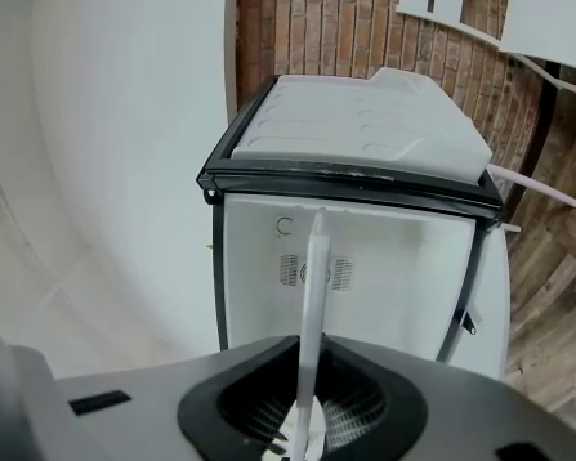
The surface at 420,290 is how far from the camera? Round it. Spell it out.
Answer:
Thirty-seven centimetres.
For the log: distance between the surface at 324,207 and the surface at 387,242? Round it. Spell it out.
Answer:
Twenty-six centimetres.
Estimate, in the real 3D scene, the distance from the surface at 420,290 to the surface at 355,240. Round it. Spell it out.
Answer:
Twenty centimetres.
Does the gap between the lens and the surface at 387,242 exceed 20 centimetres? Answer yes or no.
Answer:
Yes.
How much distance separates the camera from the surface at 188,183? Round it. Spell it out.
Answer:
Eighty-four centimetres.
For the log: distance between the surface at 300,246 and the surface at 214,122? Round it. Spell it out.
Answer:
Fifty-seven centimetres.
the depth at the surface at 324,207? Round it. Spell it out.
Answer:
Twenty-eight centimetres.
